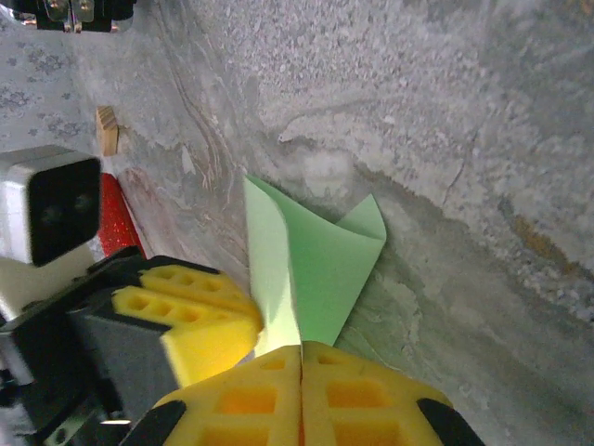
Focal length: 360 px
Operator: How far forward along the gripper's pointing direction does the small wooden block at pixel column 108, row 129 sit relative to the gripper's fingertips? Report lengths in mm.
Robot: 313 millimetres
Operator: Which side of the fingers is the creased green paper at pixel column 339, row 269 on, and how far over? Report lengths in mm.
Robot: 12 millimetres right
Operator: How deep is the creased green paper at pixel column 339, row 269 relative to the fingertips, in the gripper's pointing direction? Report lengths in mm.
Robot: 29 millimetres
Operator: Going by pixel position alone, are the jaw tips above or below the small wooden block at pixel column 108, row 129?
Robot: below
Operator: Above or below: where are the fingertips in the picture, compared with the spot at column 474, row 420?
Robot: above
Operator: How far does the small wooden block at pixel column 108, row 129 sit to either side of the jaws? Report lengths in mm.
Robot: 198 millimetres left
